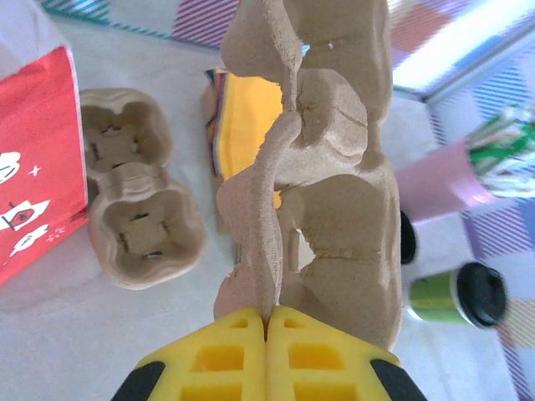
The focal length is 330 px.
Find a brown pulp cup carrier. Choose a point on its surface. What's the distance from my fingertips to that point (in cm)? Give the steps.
Where the fingertips would meet: pixel (265, 325), depth ≈ 9.3 cm
Brown pulp cup carrier: pixel (147, 233), depth ≈ 36.3 cm
Forward = object depth - fingertip depth = 36.3 - 9.3 = 27.0 cm
Right of the fingertips ≈ -12.8 cm
Down from the fingertips ≈ 0.0 cm
Distance = √(forward² + right² + down²) = √(27.0² + (-12.8)² + 0.0²) = 29.9 cm
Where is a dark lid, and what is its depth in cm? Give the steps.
Position in the image: (481, 294)
Opposite edges: (481, 264), (481, 327)
Apparent span = 327 - 264 = 63 px
Physical span ≈ 8.2 cm
Depth = focal length · physical span / apparent span = 330 · 8.2 / 63 = 43.0 cm
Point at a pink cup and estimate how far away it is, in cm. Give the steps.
Position in the image: (439, 184)
Opposite edges: (430, 154), (451, 211)
Apparent span = √((451 - 430)² + (211 - 154)²) = 61 px
Physical span ≈ 9.5 cm
Depth = focal length · physical span / apparent span = 330 · 9.5 / 61 = 51.4 cm
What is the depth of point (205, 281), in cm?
39.4
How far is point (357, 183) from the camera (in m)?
0.154
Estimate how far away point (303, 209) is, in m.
0.165
